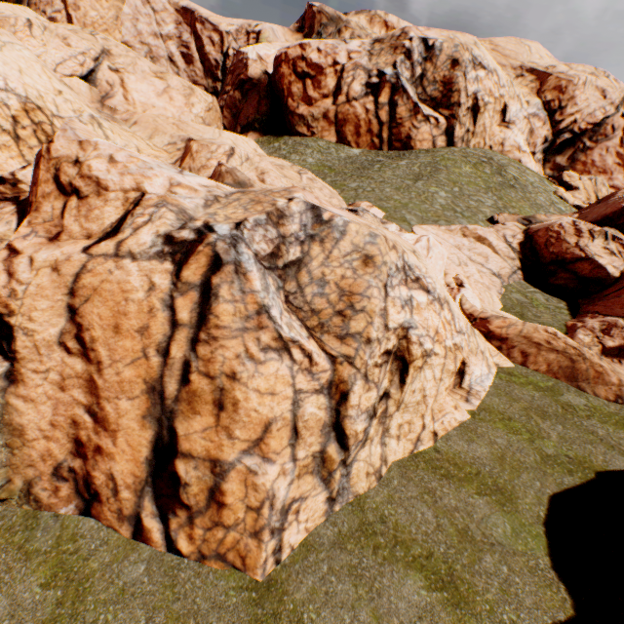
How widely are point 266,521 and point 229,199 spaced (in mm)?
8977

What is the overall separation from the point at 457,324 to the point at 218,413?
8.33 metres

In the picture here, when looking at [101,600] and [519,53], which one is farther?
[519,53]

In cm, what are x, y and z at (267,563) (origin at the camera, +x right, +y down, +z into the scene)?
(-104, 587, 729)

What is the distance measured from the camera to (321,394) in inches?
313

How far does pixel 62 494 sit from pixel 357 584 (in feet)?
25.4

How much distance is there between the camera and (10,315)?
26.0ft

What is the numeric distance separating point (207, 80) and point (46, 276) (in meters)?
65.5

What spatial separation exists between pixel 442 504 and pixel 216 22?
246 ft

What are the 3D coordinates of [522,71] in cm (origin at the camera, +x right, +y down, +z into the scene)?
(3546, -4056, 5266)

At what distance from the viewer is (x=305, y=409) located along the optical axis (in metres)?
7.92

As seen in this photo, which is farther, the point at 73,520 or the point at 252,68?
the point at 252,68

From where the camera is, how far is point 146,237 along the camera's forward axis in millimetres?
8164

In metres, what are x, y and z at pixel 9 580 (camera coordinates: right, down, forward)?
(-6.79, 6.03, 7.00)

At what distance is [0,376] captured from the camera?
775 cm

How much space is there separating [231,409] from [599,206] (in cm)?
3027

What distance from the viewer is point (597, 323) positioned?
53.1ft

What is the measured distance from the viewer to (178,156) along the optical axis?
76.5ft

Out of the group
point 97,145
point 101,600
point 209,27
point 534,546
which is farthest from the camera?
point 209,27

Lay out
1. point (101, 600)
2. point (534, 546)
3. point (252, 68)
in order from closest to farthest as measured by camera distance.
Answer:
1. point (101, 600)
2. point (534, 546)
3. point (252, 68)

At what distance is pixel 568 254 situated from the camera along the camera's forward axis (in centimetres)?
2067

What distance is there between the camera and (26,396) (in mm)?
7969

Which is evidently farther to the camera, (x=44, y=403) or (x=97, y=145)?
(x=97, y=145)
